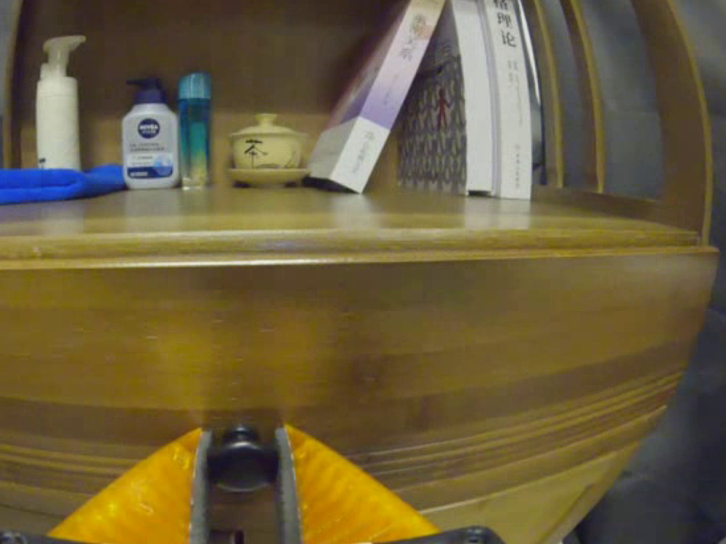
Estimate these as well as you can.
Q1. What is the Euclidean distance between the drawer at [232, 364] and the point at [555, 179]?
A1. 12.4 inches.

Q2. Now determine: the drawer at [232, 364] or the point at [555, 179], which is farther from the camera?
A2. The point at [555, 179].

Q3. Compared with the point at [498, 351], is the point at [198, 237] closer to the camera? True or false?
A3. True.

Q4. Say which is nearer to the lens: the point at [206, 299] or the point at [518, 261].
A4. The point at [206, 299].

